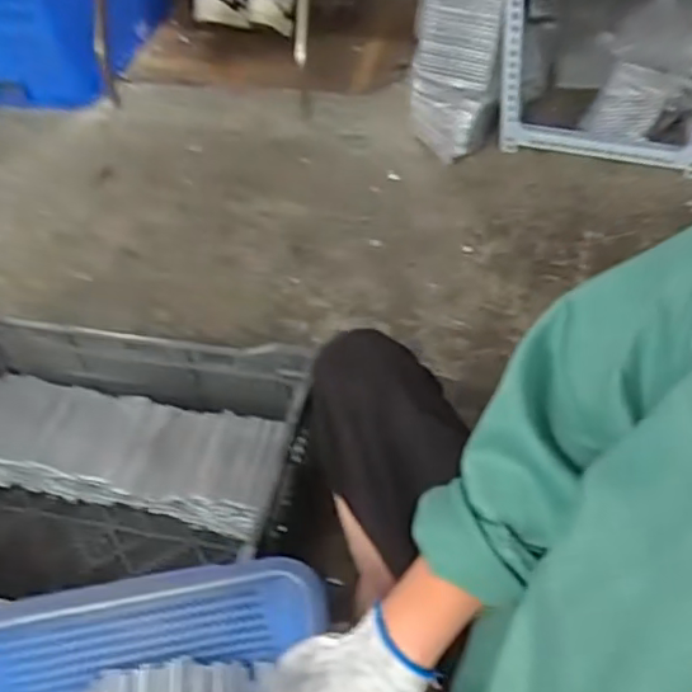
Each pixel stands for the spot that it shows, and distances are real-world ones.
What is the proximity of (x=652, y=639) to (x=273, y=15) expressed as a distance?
221.6 centimetres

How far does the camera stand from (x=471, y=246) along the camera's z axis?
1.509 metres

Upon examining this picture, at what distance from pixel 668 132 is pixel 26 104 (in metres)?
1.732

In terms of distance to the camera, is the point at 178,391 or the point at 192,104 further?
the point at 192,104

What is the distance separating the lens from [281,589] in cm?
62.0

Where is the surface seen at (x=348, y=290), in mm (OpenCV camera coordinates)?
(6, -111, 1434)

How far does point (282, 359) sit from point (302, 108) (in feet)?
3.948

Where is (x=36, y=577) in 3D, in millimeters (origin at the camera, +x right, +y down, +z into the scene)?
(-442, 330, 1022)

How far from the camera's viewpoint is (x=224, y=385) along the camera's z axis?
1.077 metres

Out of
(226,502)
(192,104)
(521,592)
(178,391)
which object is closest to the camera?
(521,592)

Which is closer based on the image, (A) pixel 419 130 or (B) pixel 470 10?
(B) pixel 470 10

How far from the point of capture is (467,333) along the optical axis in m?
1.330

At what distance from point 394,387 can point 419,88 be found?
1.268 m

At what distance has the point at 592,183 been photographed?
1643 millimetres

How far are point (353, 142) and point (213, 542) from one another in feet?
3.697

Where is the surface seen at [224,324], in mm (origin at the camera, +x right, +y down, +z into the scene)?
(-235, -41, 1392)

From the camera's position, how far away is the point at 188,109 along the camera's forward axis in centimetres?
197.2

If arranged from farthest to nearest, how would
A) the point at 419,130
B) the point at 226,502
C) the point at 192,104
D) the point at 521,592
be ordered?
the point at 192,104 → the point at 419,130 → the point at 226,502 → the point at 521,592

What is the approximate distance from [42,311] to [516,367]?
4.148ft

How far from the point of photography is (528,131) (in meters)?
1.693

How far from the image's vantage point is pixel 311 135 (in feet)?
6.049

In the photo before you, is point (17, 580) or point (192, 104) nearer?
point (17, 580)

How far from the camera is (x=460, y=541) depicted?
0.421 metres
